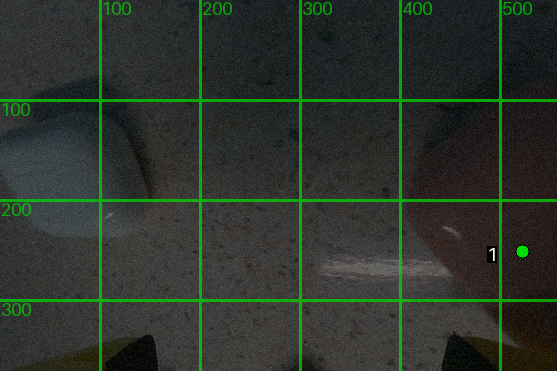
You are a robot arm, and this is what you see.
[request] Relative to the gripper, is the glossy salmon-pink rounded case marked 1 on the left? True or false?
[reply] false
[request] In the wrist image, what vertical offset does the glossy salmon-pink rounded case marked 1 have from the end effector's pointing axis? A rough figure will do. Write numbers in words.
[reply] up by thirty-one millimetres
